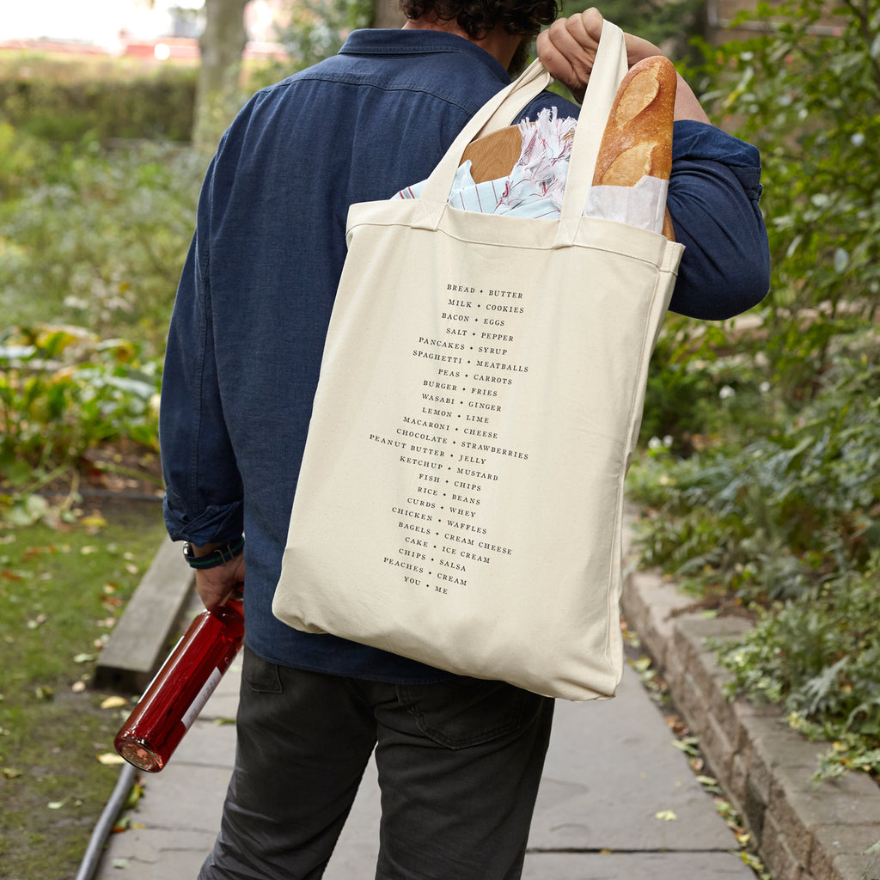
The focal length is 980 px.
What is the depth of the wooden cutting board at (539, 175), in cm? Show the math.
Edges: (461, 158), (667, 187)
Actual size: about 25.7 cm
Size in the image = sqrt((667 - 461)^2 + (187 - 158)^2) = 208 px
Depth = focal length * actual size / size in the image = 980 * 25.7 / 208 = 121.1 cm
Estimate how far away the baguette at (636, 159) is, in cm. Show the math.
Edges: (651, 56), (648, 230)
Actual size: about 20.6 cm
Size in the image = sqrt((651 - 648)^2 + (230 - 56)^2) = 174 px
Depth = focal length * actual size / size in the image = 980 * 20.6 / 174 = 116.0 cm
